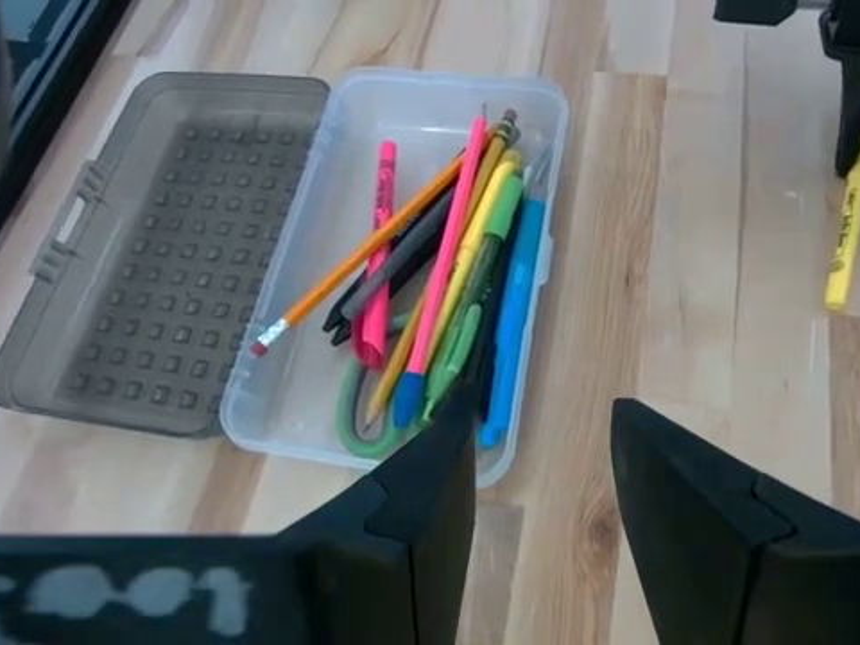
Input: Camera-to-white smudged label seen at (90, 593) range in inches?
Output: 1.4 in
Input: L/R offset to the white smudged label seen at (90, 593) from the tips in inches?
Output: left: 1.4 in
